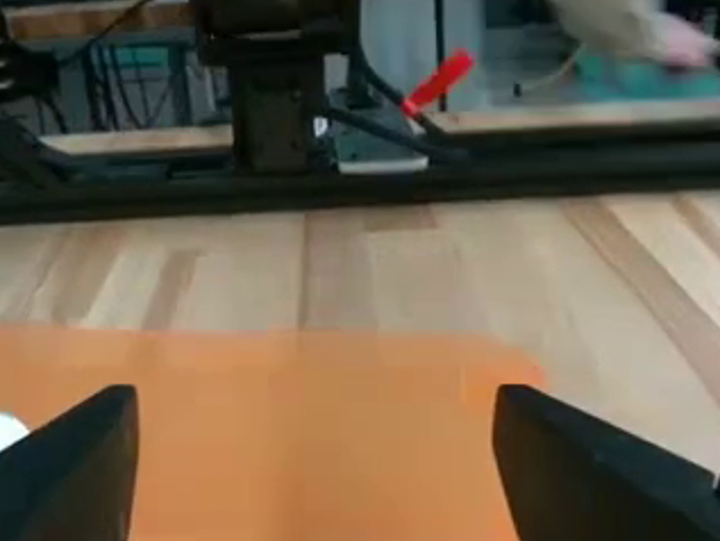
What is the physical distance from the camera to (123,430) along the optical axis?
0.299 feet

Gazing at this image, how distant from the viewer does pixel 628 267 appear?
1.168ft

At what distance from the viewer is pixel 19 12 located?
1346 mm

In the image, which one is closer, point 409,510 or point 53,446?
point 53,446

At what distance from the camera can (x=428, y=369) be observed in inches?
11.23

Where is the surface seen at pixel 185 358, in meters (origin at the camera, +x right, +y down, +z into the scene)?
(-0.072, 0.036, 0.294)

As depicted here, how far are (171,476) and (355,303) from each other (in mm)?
126

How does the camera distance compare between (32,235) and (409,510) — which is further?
(32,235)

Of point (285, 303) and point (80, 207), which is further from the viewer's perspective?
point (80, 207)

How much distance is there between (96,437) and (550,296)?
0.276 metres

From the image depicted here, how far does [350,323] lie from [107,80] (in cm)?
128.3

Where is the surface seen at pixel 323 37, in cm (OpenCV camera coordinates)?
(-2.1, -12.2, 39.5)

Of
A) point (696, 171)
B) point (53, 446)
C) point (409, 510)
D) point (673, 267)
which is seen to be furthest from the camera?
point (696, 171)

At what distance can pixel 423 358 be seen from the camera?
0.293 meters

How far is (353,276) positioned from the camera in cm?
35.5

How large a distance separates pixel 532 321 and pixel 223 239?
0.168 metres

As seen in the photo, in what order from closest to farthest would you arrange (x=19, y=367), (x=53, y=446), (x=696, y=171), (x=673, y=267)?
(x=53, y=446)
(x=19, y=367)
(x=673, y=267)
(x=696, y=171)

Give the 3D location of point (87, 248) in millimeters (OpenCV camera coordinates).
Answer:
(-149, -12, 387)

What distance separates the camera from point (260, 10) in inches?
14.79

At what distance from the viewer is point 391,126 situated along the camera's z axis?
1.465 ft

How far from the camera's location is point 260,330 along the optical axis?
312 millimetres

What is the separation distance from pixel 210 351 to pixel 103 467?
0.218m

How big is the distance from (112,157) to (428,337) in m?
0.266
